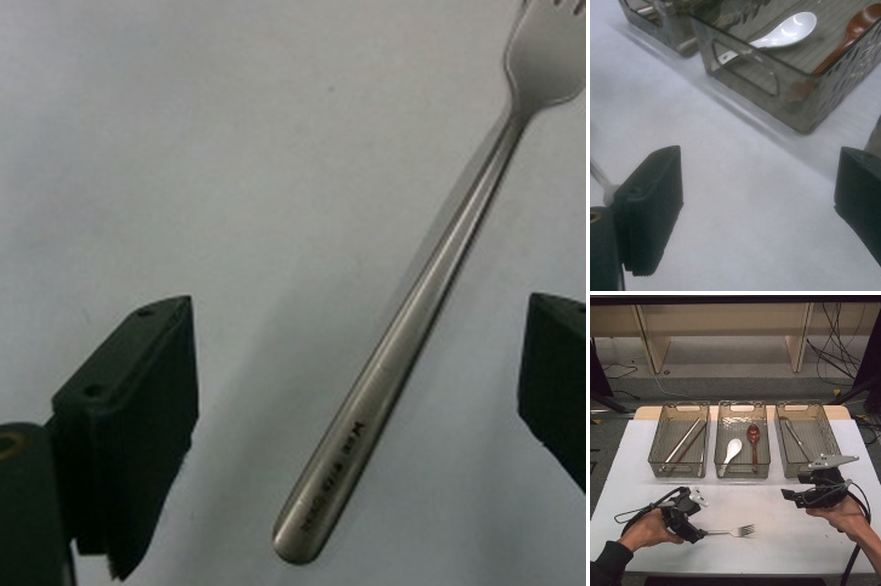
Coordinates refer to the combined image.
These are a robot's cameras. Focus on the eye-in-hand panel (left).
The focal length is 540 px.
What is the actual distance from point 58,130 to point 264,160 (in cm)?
5.5

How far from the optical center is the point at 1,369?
141mm

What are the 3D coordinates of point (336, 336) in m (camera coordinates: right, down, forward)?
(0.011, 0.011, 0.138)

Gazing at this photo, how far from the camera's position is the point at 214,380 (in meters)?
0.138

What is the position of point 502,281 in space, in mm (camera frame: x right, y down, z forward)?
(54, -3, 137)

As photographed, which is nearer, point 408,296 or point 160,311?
point 160,311

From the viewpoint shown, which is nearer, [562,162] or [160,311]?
[160,311]

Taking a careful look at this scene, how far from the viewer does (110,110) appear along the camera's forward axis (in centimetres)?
14.5

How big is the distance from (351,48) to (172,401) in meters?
0.106

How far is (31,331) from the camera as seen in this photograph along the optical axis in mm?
141

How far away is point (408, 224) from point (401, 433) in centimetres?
5.3

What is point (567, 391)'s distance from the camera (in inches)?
3.40

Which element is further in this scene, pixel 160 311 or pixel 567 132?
pixel 567 132

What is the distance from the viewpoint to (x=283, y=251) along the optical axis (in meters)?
0.140

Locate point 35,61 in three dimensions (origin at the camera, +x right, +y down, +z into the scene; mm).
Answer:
(-69, -62, 147)

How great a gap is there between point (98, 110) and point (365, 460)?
0.115 meters

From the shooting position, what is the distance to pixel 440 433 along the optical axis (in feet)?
0.441

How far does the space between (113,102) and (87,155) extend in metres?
0.015

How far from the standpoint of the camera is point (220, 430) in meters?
0.137

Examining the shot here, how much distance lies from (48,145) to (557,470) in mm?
156

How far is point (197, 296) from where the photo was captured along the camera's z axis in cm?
14.0
